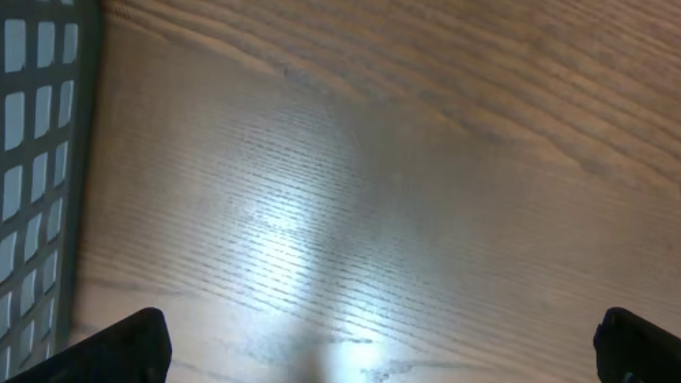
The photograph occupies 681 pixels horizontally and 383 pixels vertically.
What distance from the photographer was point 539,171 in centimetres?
31.0

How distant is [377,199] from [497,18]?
14.9 cm

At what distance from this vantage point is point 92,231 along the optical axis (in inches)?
13.58

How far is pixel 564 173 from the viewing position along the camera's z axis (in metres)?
0.310

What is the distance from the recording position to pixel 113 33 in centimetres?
29.8

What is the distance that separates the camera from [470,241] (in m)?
0.331

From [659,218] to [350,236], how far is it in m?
0.237

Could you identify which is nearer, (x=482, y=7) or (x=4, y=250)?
(x=4, y=250)

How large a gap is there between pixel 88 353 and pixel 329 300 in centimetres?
28.3

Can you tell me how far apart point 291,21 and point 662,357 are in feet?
0.896

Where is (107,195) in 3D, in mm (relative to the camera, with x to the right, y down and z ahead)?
(-168, 3, 335)

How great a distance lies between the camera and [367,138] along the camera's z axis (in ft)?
1.018

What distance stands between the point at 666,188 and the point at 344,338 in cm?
27.4

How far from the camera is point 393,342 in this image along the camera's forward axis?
364mm

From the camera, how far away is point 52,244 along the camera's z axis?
11.59 inches

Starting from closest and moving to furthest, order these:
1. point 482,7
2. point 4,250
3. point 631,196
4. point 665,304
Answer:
point 4,250
point 482,7
point 631,196
point 665,304

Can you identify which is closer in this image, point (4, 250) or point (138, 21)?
point (4, 250)

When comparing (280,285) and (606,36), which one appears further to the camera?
(280,285)

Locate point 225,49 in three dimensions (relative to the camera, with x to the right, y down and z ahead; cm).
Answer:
(-7.5, -9.4, 29.7)

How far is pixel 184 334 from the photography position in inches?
14.60

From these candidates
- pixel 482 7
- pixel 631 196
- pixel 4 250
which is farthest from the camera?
pixel 631 196

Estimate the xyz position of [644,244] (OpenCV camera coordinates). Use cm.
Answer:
(23.6, 4.2, 32.4)

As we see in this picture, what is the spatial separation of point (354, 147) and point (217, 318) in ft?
0.581
